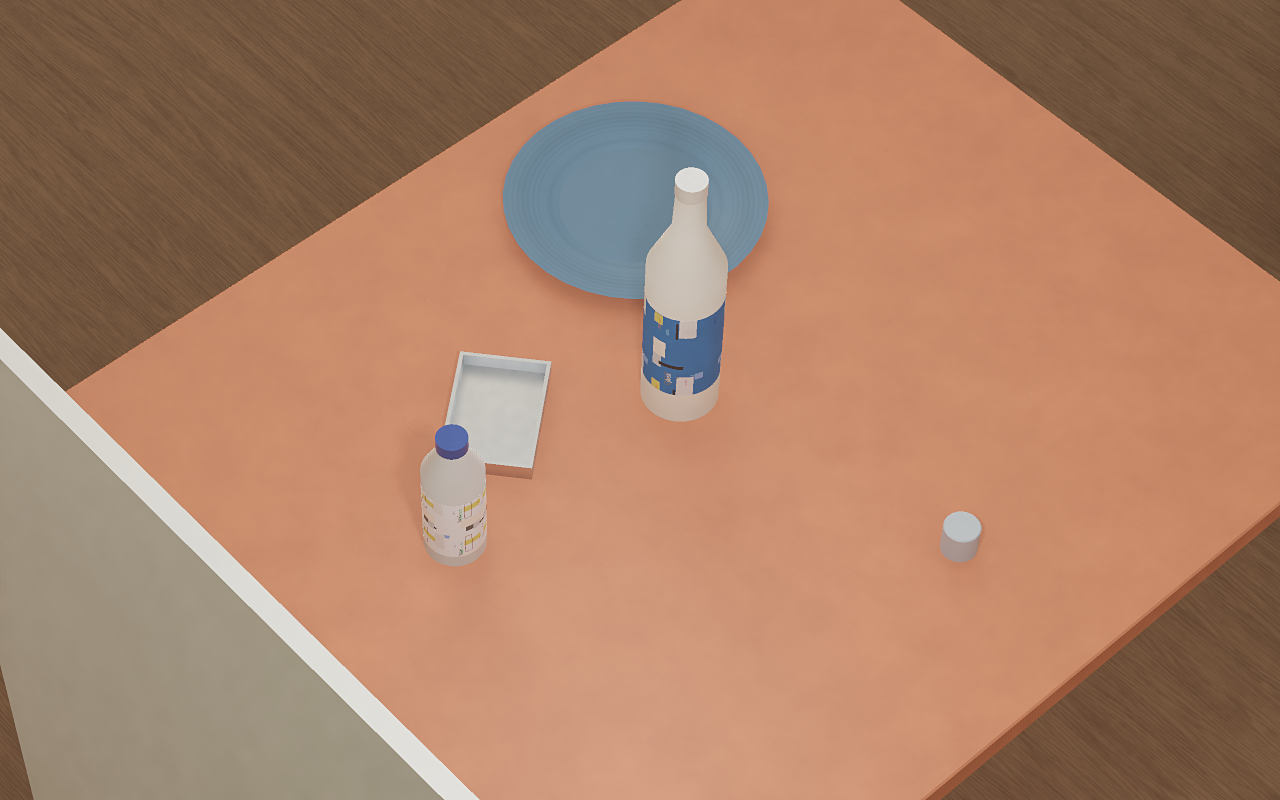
Query: I'm about to grab the bottle at pixel (453, 499). How wide is it?
Result: About 0.2 feet
Query: I'm wondering how far the bottle at pixel (453, 499) is from the plate at pixel (623, 194).
Result: About 1.6 feet
Query: What's the actual width across the tray?
Result: About 0.3 feet
Query: The cylinder at pixel (960, 536) to the tray at pixel (501, 409), how far?
Result: About 1.5 feet
